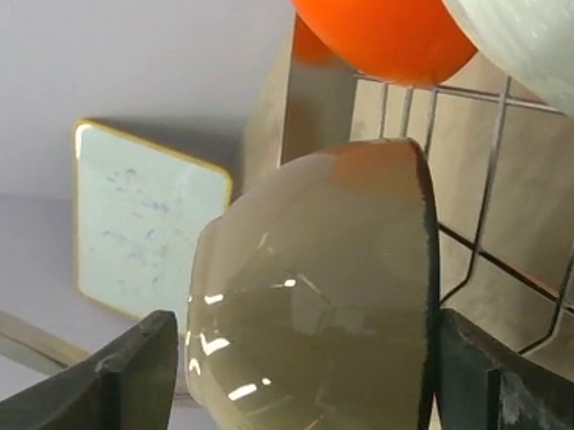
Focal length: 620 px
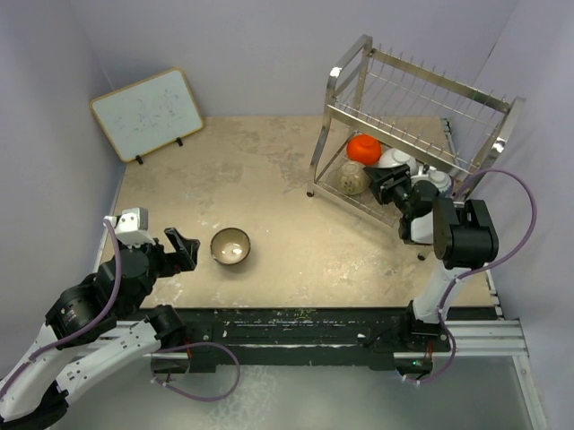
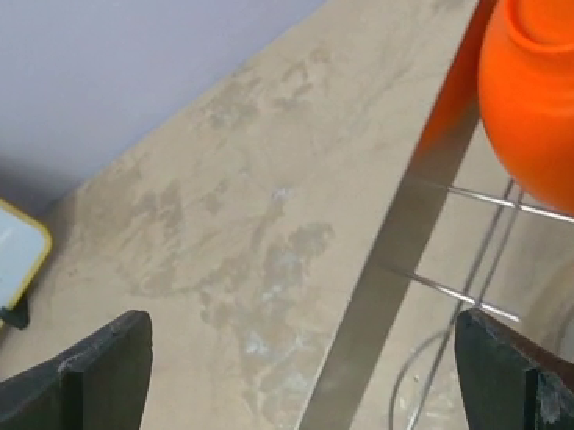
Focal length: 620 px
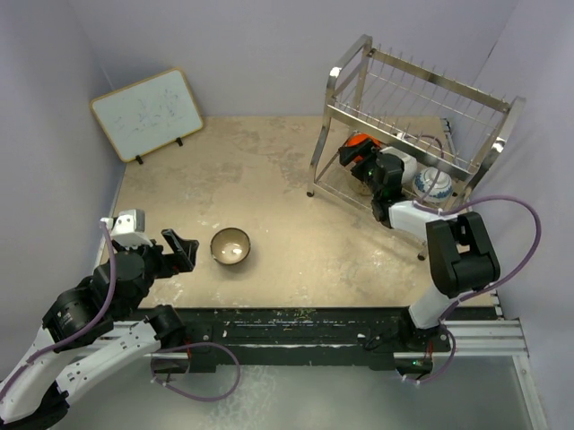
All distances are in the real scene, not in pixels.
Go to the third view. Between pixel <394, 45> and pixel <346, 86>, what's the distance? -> approximately 4.0 centimetres
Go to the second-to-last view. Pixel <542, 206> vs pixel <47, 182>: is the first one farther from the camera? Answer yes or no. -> no
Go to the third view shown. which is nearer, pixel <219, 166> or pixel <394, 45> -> pixel <394, 45>
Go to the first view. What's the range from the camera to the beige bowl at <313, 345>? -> approximately 12.3 centimetres
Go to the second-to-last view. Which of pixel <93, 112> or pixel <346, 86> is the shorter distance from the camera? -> pixel <346, 86>
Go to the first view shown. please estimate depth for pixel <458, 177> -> approximately 26.8 centimetres
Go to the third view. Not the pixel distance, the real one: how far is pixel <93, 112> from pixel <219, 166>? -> approximately 16.7 centimetres
